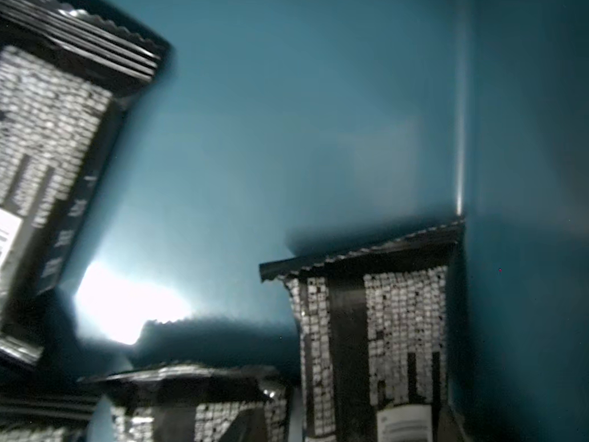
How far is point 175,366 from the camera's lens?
113mm

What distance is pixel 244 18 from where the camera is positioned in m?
0.106

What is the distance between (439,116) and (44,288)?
113 mm

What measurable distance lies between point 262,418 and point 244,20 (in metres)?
0.096

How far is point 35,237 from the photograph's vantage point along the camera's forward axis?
0.348ft

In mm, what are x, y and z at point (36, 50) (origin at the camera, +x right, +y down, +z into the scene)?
(-59, -37, 102)

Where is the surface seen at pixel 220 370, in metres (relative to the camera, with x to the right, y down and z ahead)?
(-0.019, 0.038, 0.109)

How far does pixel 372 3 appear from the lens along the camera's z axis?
0.333 ft

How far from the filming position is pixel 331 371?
94 millimetres

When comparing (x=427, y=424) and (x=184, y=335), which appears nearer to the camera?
(x=427, y=424)

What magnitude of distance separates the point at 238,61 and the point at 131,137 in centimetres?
3.4

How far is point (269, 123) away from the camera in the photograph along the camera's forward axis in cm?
10.8

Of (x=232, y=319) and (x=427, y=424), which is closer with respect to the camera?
(x=427, y=424)

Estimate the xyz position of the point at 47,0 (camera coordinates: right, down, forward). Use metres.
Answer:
(-0.057, -0.049, 0.103)

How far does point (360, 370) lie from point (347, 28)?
84 millimetres

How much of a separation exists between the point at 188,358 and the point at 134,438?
0.021m

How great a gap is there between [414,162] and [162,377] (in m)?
0.087

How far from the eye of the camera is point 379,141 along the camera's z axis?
105 millimetres

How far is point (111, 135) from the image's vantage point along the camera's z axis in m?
0.108

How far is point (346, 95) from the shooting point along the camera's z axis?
0.105m
